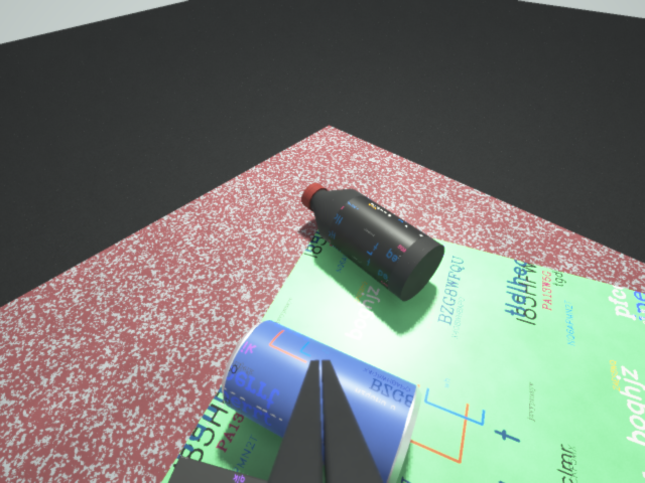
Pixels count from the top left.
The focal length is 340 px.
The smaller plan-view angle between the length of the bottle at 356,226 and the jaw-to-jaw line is 50 deg.
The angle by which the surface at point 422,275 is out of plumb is 0 deg.
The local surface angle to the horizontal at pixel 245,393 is 51 deg.
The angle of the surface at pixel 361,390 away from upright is 83 deg.
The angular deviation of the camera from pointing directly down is 43 deg.
